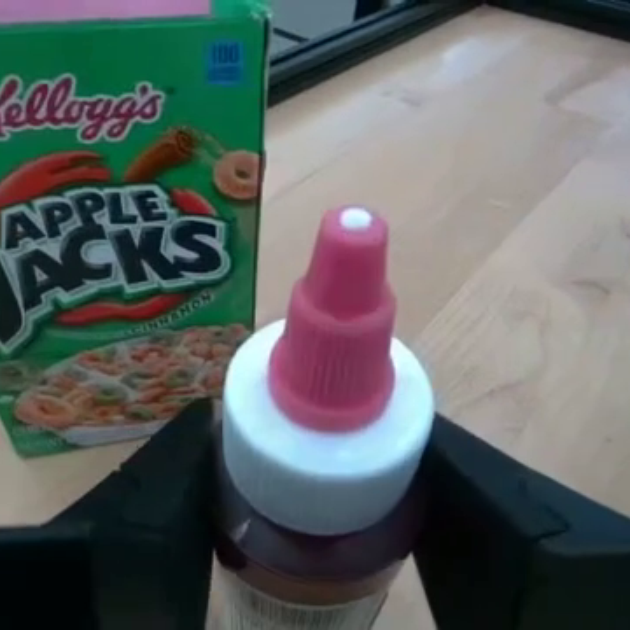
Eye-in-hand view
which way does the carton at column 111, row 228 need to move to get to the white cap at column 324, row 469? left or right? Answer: right
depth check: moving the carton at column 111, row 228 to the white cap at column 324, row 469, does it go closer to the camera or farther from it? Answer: closer
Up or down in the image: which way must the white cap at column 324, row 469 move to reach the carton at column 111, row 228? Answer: up
